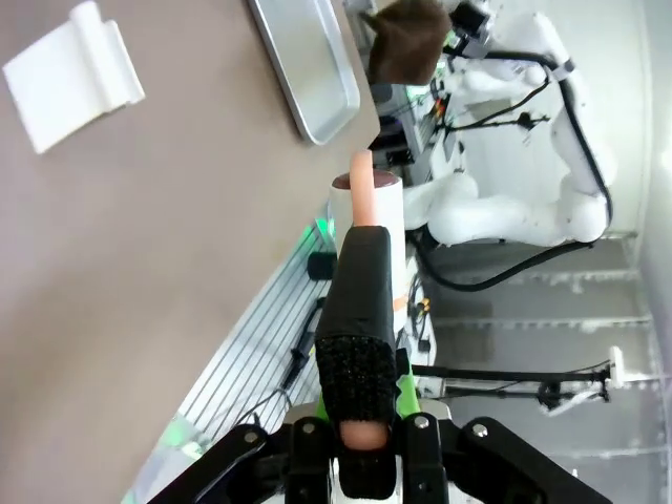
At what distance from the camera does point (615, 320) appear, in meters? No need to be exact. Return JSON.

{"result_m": 2.64}

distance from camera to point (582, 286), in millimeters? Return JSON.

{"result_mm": 3093}

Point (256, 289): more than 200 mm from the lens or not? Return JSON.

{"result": true}

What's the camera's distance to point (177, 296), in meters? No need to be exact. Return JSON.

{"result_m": 0.44}

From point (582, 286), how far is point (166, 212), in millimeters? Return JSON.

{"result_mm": 3692}

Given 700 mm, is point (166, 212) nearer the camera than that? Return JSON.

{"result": true}

